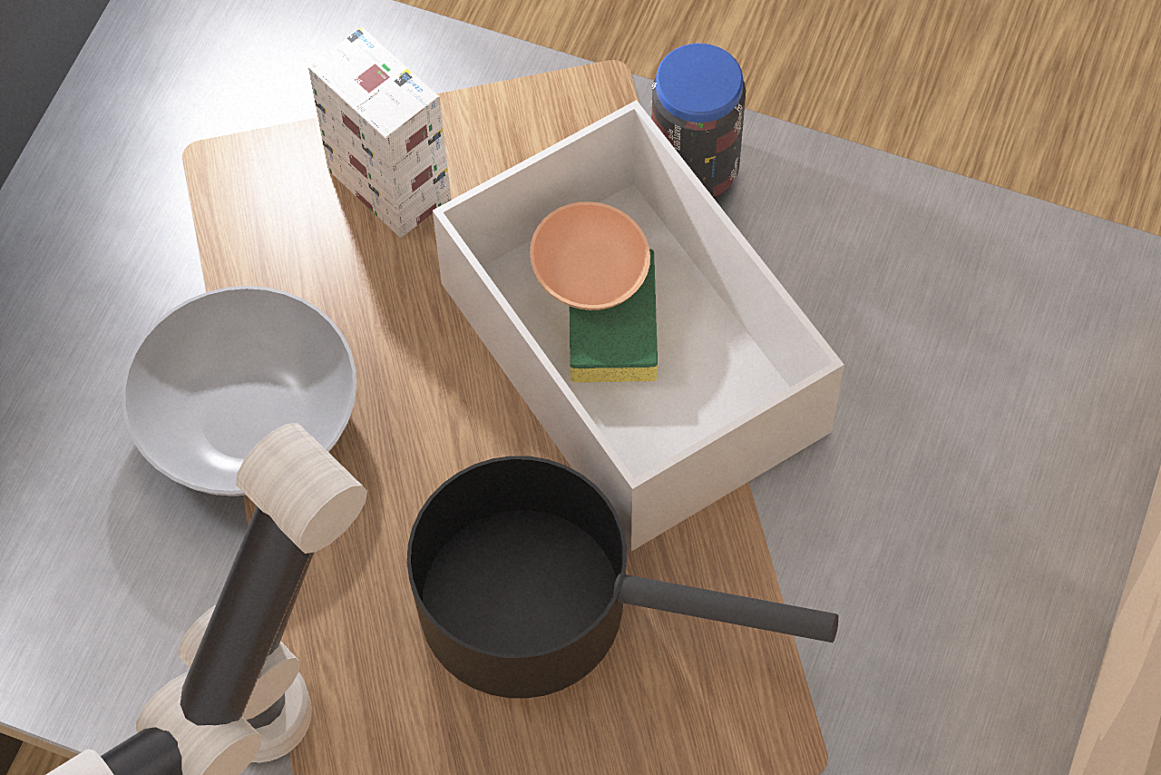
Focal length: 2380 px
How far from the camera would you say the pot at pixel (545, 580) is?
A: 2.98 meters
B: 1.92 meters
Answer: B
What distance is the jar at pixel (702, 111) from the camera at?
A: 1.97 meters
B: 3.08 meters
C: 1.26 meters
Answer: A
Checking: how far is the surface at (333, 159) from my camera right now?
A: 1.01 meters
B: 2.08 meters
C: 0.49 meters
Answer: B
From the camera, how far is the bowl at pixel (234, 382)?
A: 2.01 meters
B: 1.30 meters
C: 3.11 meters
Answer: A
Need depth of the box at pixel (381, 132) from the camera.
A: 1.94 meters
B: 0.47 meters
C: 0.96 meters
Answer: A
